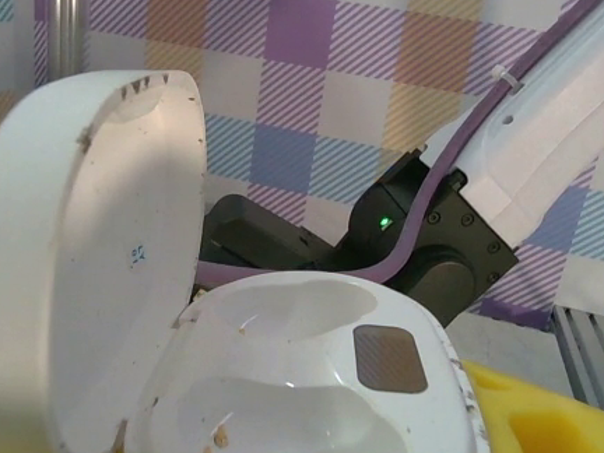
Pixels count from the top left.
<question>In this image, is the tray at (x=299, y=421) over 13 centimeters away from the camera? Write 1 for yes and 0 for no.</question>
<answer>0</answer>
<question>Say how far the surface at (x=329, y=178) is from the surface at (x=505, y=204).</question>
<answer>50.2 centimeters.</answer>
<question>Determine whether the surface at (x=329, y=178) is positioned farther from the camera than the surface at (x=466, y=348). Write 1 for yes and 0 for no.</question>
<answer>1</answer>
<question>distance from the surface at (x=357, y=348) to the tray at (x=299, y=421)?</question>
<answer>1.5 centimeters.</answer>
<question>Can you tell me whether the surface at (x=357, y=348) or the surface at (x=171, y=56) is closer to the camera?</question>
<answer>The surface at (x=357, y=348).</answer>
